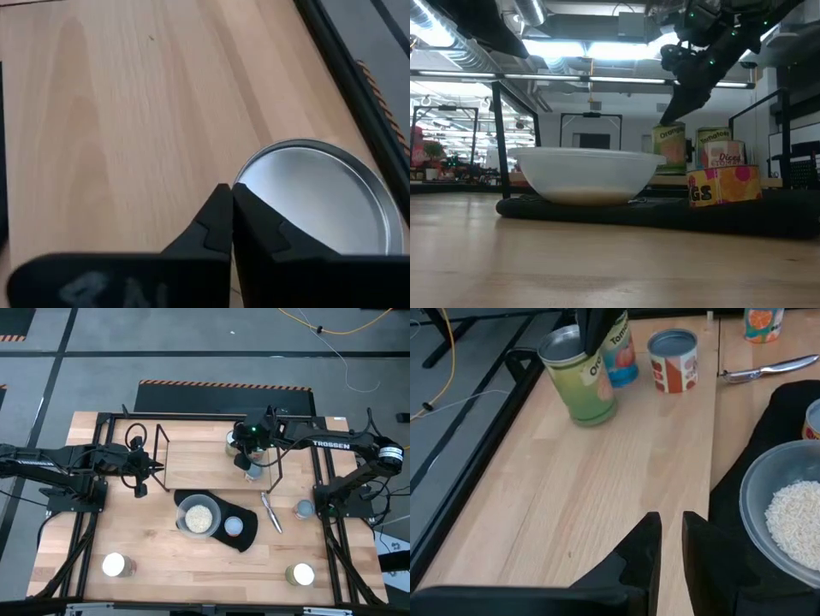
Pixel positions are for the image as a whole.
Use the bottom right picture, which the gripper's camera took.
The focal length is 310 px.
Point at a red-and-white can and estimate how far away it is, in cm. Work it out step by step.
Pixel: (673, 359)
Opposite edges: (672, 329), (672, 393)
Apparent span = 393 − 329 = 64 px
Real span ≈ 8.3 cm
Depth = focal length × real span ÷ apparent span = 310 × 8.3 ÷ 64 = 40.2 cm
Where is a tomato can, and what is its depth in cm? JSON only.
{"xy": [622, 353], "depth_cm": 41.9}
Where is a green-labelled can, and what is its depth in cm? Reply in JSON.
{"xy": [579, 380], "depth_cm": 34.8}
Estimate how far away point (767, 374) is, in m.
0.48
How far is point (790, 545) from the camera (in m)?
0.30
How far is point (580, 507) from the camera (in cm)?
33.9
